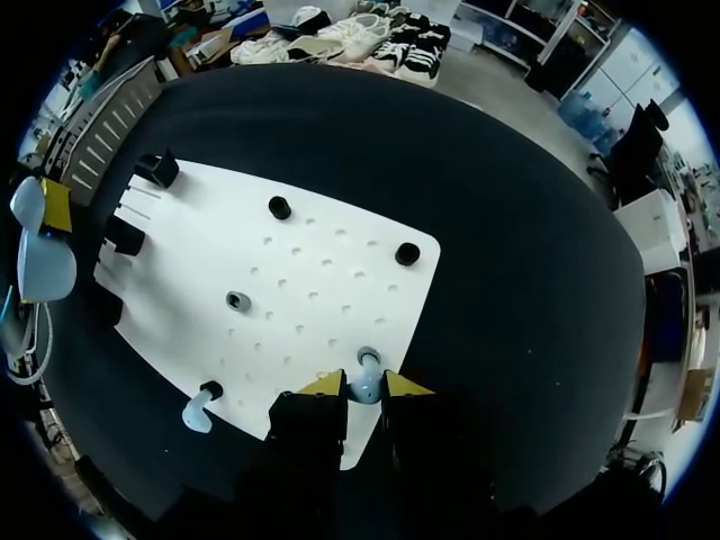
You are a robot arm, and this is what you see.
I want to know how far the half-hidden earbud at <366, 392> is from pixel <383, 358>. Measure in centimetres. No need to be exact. ~3 centimetres
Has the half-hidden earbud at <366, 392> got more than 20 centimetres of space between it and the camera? No
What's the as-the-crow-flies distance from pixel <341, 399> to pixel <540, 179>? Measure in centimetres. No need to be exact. ~25 centimetres
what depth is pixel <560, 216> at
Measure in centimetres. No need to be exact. ~16 centimetres
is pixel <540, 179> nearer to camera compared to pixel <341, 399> No
